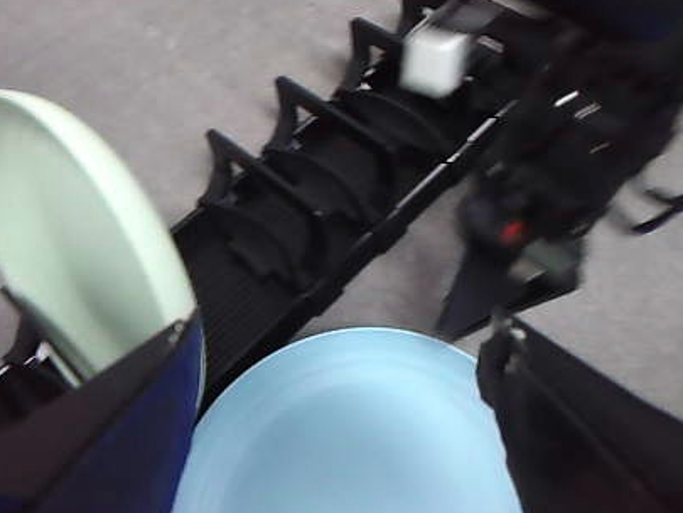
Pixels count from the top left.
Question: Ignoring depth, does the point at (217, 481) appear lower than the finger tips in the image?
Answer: Yes.

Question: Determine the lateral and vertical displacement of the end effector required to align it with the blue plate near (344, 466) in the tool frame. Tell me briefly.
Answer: Shift 0.1 cm left and 22.2 cm down.

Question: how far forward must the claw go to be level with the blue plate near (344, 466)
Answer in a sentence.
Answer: Projected onto the approach axis, the distance from the fingertips to the blue plate near (344, 466) comes to 23.4 cm.

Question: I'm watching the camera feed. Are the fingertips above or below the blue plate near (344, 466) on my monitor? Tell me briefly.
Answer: In the image, the fingertips are above the blue plate near (344, 466).

